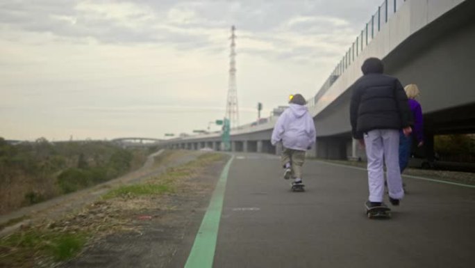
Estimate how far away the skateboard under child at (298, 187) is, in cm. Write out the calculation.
Endpoints: (290, 187), (304, 188)
Actual span: about 25.5 cm
Apparent span = sqrt((304 - 290)^2 + (188 - 187)^2) = 14 px
Focal length: about 510 px
Distance from the camera = focal length * actual span / apparent span = 510 * 25.5 / 14 = 928.9 cm
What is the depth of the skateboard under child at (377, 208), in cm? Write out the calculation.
Endpoints: (365, 210), (390, 210)
Actual span: about 30.2 cm
Apparent span = 390 - 365 = 25 px
Distance from the camera = focal length * actual span / apparent span = 510 * 30.2 / 25 = 616.1 cm
